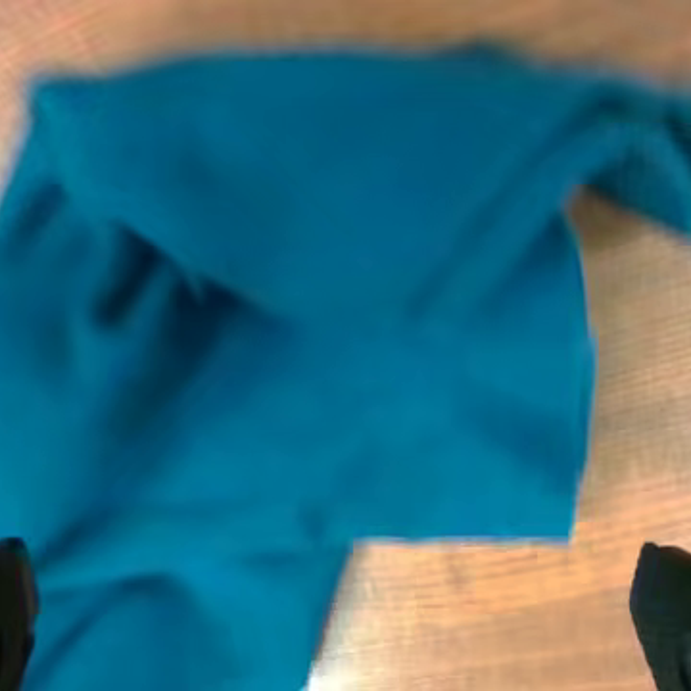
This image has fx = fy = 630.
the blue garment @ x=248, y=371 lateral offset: Left: 3 centimeters
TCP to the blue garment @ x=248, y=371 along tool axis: 10 centimeters
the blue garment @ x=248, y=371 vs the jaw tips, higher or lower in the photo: Higher
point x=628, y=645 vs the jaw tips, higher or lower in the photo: Lower
